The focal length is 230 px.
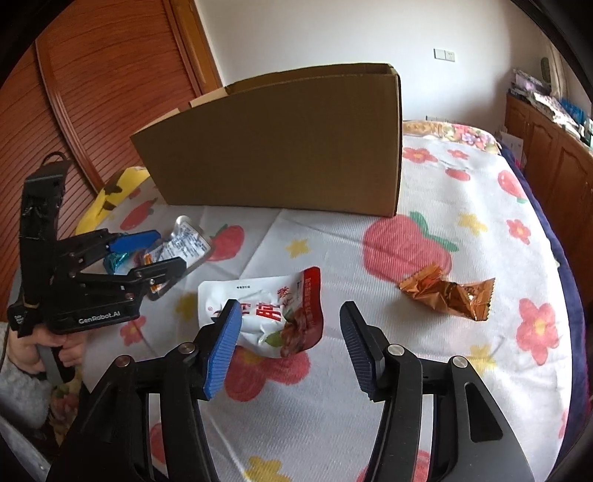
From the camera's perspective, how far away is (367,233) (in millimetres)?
184

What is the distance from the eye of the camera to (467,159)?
23.5 cm

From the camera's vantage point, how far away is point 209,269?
0.19m

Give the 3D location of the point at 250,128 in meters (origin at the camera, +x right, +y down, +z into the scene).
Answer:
(-0.032, -0.095, 0.167)

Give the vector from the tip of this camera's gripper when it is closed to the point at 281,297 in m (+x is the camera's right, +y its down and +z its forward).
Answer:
(-0.007, -0.001, 0.025)

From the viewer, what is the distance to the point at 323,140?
157mm

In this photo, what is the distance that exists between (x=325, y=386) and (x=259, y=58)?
2.17 meters

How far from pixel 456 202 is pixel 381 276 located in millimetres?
127

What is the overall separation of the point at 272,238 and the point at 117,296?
138mm

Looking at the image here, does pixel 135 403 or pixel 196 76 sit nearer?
pixel 135 403

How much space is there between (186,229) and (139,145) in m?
0.14

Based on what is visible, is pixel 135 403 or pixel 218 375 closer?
pixel 135 403

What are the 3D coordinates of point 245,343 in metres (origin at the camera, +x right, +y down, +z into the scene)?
(-0.027, 0.060, 0.129)

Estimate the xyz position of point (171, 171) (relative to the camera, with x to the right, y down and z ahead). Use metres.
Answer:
(-0.143, -0.090, 0.240)

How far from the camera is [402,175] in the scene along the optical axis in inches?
9.17

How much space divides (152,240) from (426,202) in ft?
0.95

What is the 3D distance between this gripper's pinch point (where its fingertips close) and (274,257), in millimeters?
67

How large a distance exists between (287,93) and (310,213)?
113 mm

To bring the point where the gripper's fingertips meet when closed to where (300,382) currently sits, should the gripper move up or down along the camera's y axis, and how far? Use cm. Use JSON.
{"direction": "down", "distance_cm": 4.3}

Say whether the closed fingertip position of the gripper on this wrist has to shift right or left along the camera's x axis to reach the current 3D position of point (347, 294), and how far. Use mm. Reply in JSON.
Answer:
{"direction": "right", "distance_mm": 38}

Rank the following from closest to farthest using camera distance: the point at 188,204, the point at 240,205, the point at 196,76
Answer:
the point at 240,205
the point at 188,204
the point at 196,76

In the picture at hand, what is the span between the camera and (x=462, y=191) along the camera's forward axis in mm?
194

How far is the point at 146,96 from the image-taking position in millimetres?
666

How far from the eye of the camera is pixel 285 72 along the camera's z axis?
30.3 cm

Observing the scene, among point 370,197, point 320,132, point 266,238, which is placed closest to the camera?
point 320,132

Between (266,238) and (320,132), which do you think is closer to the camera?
(320,132)

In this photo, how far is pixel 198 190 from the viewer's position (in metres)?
0.25
